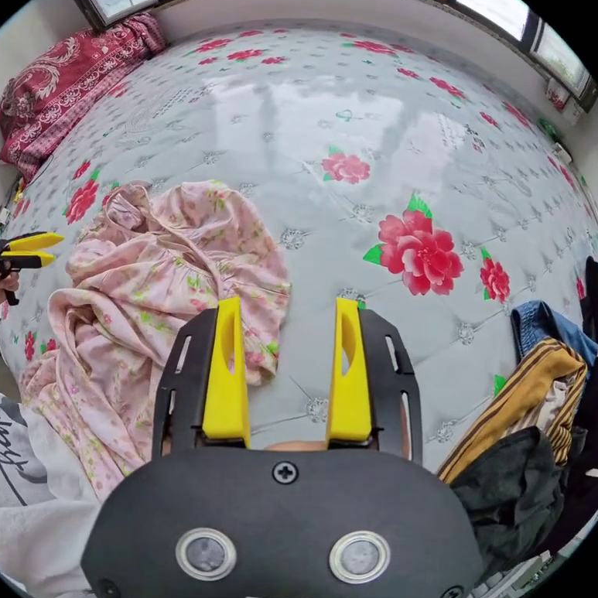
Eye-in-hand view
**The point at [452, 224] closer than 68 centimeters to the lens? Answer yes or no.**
yes

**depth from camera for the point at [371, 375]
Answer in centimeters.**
Approximately 7.5 centimeters.

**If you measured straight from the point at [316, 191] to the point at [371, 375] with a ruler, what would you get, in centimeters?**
Around 31.4 centimeters, point to point.

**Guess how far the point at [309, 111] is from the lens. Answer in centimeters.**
Roughly 37.3 centimeters.

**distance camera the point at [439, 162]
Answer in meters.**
It's about 0.346 meters away.

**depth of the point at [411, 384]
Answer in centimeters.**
It's 7.2 centimeters away.

